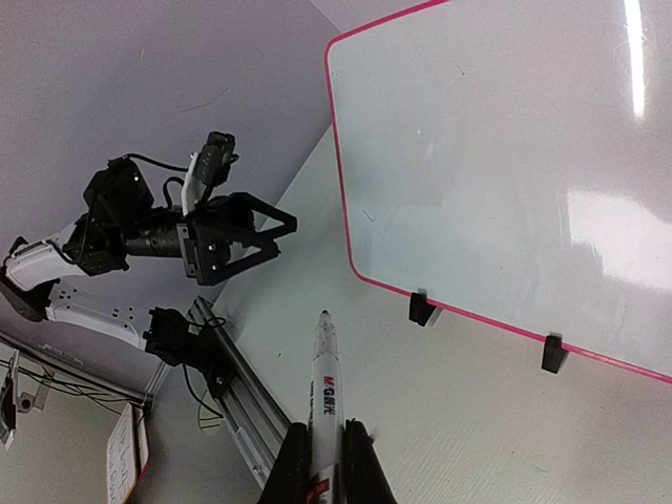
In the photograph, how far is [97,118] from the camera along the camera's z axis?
0.60 metres

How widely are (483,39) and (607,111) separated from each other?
10.6 centimetres

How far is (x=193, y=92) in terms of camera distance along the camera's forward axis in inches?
27.20

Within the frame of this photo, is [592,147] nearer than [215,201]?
Yes

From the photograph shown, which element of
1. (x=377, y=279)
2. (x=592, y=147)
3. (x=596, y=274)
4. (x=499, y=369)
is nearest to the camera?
(x=592, y=147)

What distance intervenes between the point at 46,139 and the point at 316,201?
1.909 feet

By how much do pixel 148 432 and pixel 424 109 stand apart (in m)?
0.90

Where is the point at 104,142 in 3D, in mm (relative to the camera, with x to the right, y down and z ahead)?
(-458, -227, 621)

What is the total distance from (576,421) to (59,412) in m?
1.17

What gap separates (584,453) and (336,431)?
0.918ft

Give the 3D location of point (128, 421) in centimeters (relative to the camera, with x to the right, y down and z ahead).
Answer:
(-52.5, 44.3, 78.3)

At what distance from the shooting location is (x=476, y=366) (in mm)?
335

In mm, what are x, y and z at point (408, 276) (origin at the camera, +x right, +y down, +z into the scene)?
(88, 26, 389)

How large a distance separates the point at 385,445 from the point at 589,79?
0.39 metres

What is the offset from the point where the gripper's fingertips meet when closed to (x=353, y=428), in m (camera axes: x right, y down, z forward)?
(0.004, -0.006, -0.009)

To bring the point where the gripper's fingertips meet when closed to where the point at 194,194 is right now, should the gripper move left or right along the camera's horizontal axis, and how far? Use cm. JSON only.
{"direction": "left", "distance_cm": 13.8}

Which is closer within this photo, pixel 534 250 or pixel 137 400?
pixel 534 250

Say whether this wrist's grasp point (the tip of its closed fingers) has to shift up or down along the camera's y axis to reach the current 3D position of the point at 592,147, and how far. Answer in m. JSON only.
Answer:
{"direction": "up", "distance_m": 0.125}

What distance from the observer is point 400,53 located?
0.30 m

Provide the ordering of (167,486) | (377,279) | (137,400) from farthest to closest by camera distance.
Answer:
(137,400)
(167,486)
(377,279)

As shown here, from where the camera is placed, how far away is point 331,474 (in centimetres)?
7.3

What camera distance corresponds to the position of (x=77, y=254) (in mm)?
377

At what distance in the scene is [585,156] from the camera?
0.21m

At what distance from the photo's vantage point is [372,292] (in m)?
0.49

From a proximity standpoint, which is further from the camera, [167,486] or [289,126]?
[289,126]

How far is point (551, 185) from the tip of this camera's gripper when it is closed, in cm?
24.2

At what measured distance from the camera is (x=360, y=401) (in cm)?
41.2
